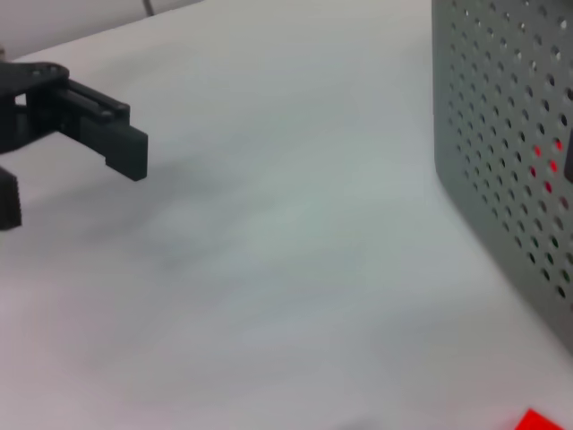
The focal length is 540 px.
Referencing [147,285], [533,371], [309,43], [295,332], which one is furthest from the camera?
[309,43]

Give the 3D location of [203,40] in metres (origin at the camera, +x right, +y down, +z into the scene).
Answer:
(-0.088, -0.175, 0.541)

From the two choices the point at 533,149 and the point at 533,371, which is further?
the point at 533,371

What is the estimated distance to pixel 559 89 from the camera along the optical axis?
0.605ft

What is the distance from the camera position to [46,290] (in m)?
0.334

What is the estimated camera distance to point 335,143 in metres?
0.386

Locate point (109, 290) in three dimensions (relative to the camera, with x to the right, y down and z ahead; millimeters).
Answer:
(-108, 44, 324)

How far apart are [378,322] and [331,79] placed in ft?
0.789

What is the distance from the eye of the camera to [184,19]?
1.924 ft

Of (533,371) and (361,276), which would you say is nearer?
(533,371)

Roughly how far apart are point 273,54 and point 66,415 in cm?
34.7

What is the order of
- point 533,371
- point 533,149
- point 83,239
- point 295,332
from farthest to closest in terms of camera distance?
point 83,239 > point 295,332 > point 533,371 > point 533,149

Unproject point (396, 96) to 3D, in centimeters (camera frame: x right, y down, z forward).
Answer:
(7.9, -9.2, 41.3)

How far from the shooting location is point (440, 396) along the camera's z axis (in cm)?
24.2

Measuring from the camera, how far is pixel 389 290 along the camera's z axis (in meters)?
0.288

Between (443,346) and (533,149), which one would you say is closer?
(533,149)

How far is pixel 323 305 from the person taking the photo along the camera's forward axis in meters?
0.289

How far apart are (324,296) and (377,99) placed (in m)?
0.186

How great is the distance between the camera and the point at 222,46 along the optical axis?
0.525 m

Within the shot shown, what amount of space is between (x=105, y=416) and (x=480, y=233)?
21.0cm

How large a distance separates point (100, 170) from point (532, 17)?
32.4 cm

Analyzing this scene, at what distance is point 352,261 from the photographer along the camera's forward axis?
1.006ft

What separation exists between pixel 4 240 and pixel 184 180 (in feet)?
0.422
